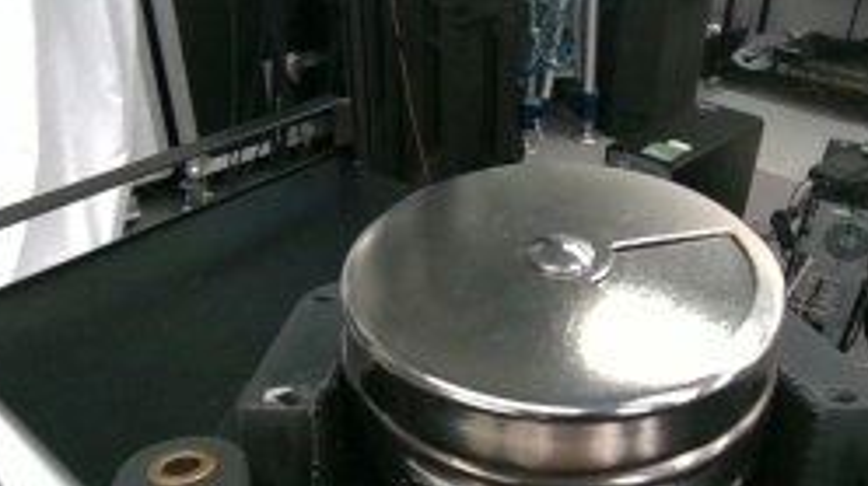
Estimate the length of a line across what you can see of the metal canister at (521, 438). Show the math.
True size ≈ 3.5 cm
Opposite edges: (365, 438), (754, 438)
Size in pixels = 754 - 365 = 389 px
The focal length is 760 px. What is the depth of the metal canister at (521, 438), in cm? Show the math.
Distance = focal length * true size / size in pixels = 760 * 3.5 / 389 = 6.8 cm
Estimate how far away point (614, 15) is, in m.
2.262
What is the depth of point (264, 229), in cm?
34.1
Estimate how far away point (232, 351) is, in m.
0.270
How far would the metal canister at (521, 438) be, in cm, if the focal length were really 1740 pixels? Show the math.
Distance = focal length * true size / size in pixels = 1740 * 3.5 / 389 = 15.7 cm
